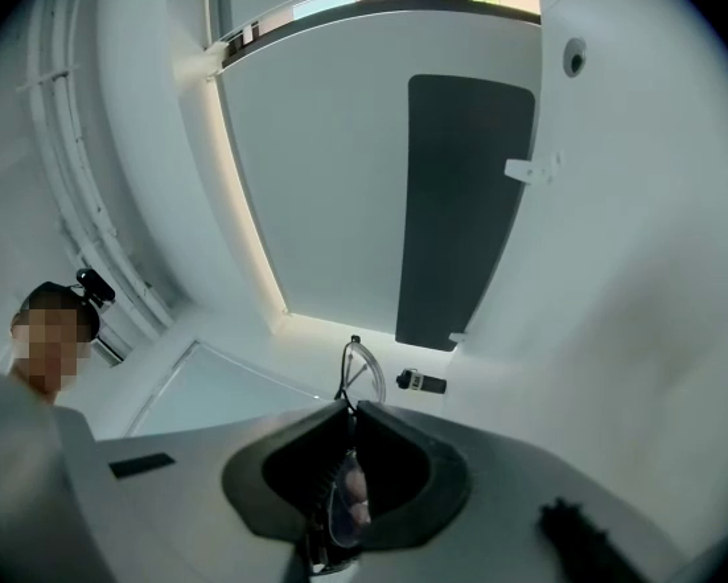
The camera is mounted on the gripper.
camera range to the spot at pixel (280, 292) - 44 in.
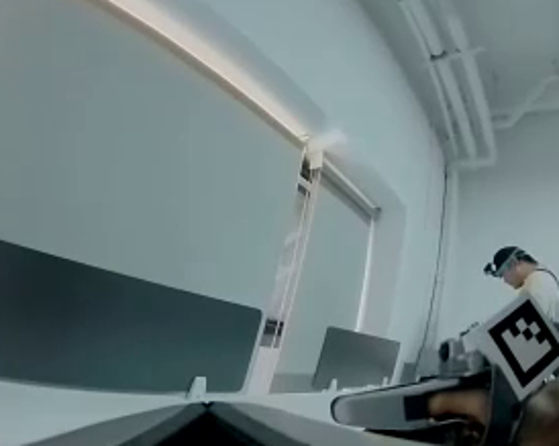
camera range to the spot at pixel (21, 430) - 11 in.
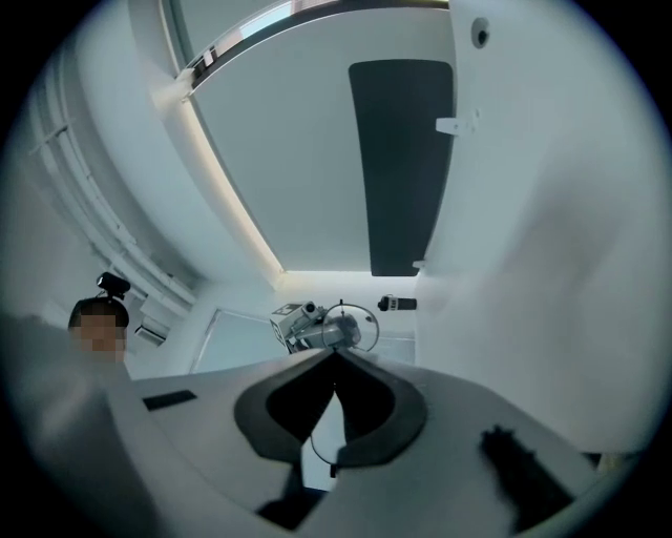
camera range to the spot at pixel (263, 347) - 39 in.
